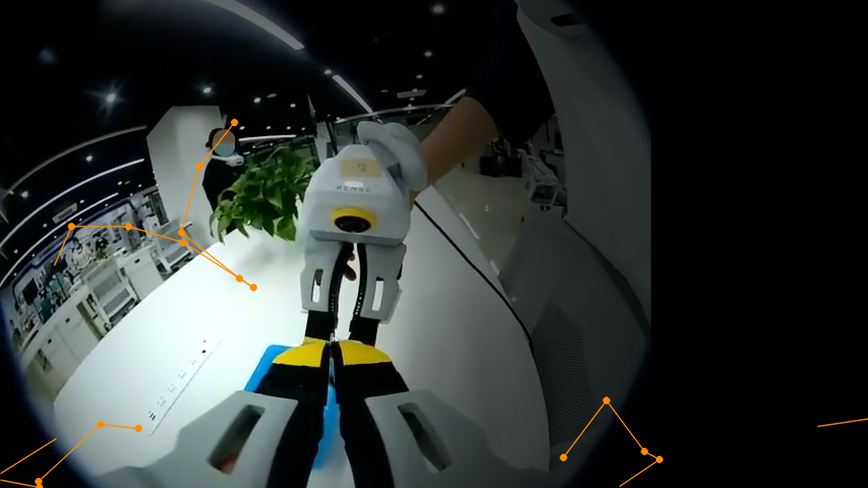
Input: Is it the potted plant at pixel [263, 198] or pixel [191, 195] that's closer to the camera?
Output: The potted plant at pixel [263, 198].
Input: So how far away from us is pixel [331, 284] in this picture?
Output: 167 millimeters.
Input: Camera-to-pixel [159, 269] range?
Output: 2051 millimeters.
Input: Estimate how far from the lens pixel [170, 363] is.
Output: 318 millimeters.
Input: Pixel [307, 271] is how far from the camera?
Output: 171 millimeters.
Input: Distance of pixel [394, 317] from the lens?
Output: 352 millimeters.
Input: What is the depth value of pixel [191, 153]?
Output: 2497 millimeters.
